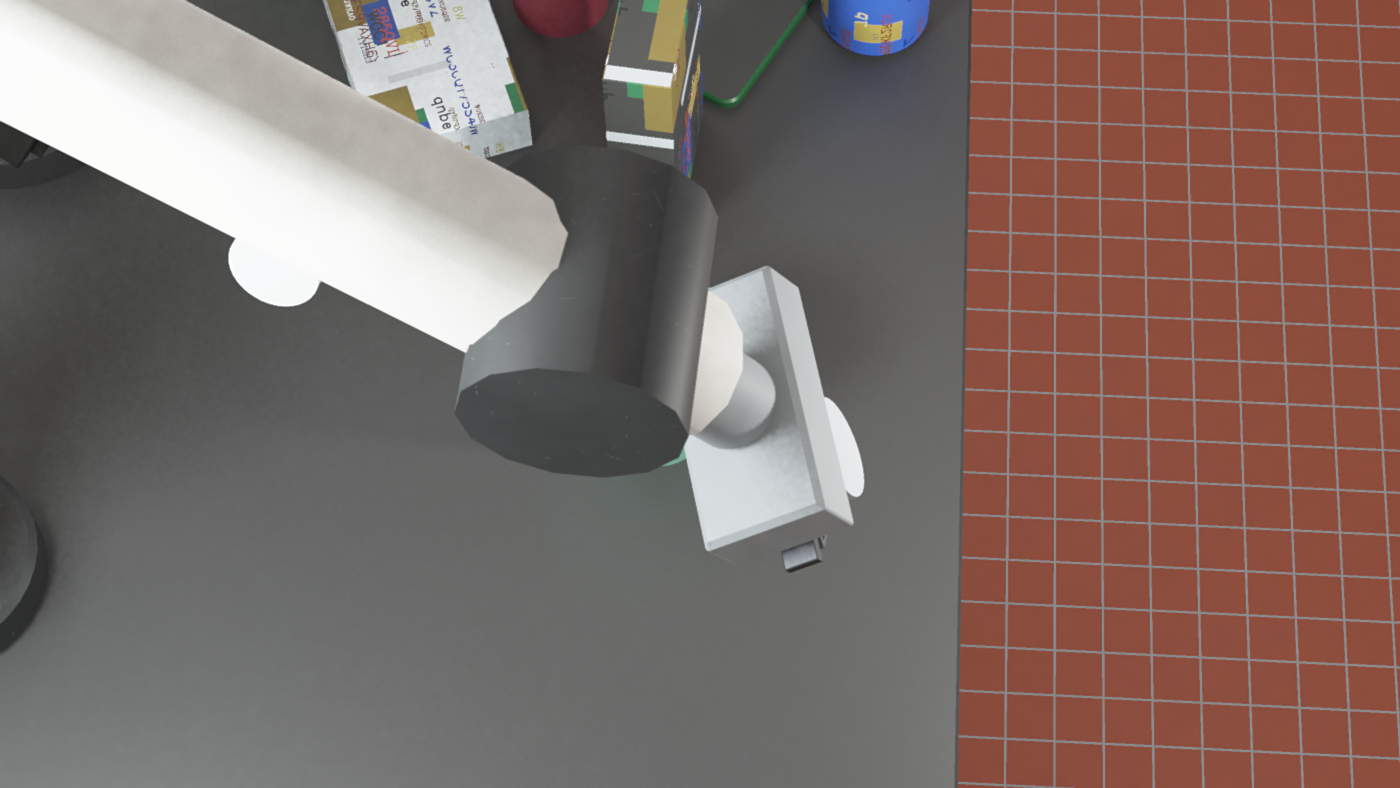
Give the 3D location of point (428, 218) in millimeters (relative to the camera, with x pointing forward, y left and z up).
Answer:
(1060, 102, 66)

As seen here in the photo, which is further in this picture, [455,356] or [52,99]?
[455,356]

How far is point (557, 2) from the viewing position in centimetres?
171.0

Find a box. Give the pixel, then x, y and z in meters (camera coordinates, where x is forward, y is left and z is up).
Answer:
(655, 81), at (1.526, 0.024, 0.168)

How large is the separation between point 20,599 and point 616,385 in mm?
594

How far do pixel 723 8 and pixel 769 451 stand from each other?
0.580m

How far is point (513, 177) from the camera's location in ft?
3.590

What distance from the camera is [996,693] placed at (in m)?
2.489

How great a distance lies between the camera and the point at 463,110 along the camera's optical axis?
1671 mm

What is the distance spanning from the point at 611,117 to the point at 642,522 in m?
0.227

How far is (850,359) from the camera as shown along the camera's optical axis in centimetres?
163.6

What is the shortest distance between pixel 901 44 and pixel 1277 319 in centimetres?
103.4

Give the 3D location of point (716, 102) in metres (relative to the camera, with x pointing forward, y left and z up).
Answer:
(1.713, -0.010, 0.176)

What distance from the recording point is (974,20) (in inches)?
110.97

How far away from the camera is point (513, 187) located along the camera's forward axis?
42.74 inches

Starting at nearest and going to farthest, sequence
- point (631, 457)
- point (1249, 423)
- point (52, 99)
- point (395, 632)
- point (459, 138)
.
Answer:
point (52, 99)
point (631, 457)
point (395, 632)
point (459, 138)
point (1249, 423)

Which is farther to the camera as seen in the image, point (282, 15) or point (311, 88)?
point (282, 15)

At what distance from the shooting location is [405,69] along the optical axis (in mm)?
1685
